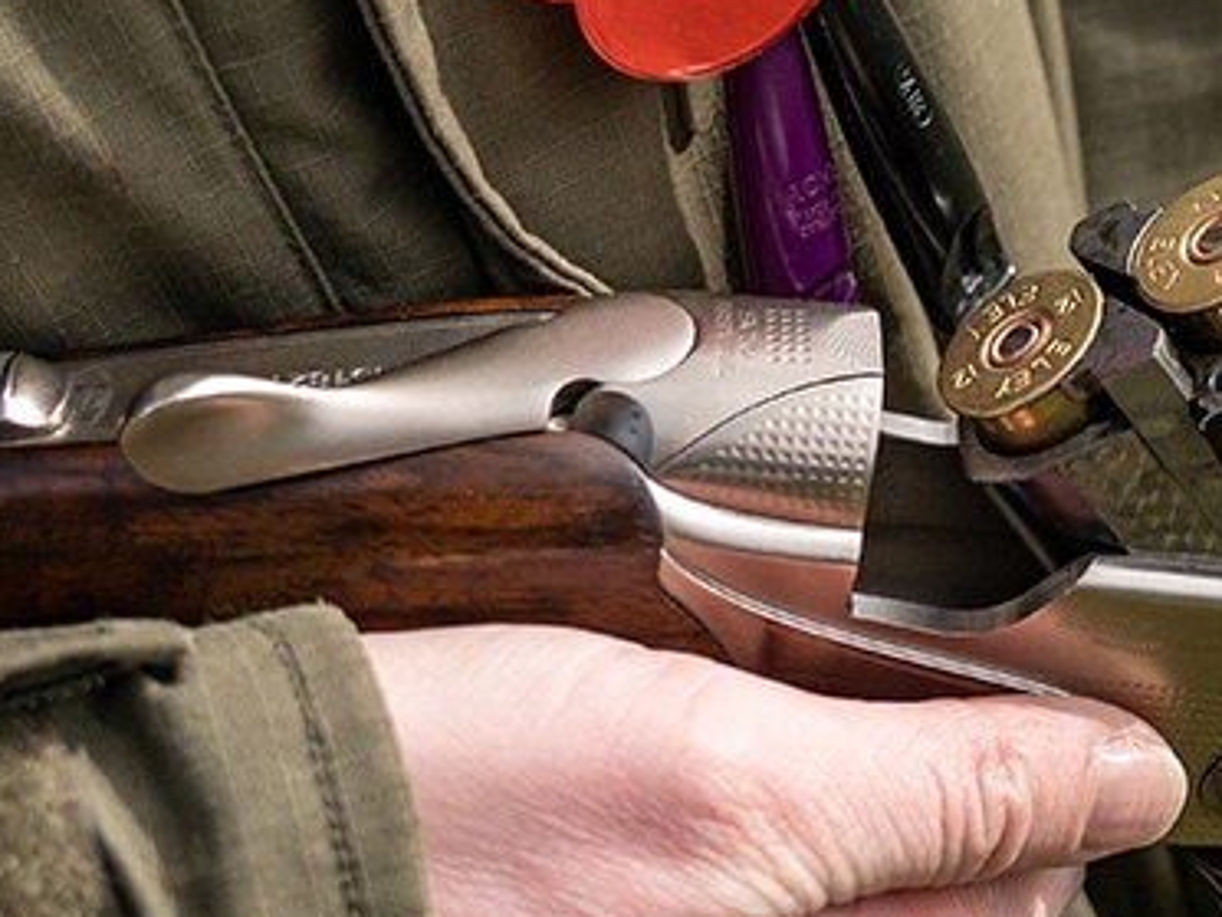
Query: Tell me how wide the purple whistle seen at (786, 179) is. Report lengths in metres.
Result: A gripper closing on the purple whistle seen at (786, 179) needs an opening of about 0.013 metres.
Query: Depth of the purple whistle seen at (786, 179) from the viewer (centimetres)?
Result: The depth of the purple whistle seen at (786, 179) is 54.0 centimetres.
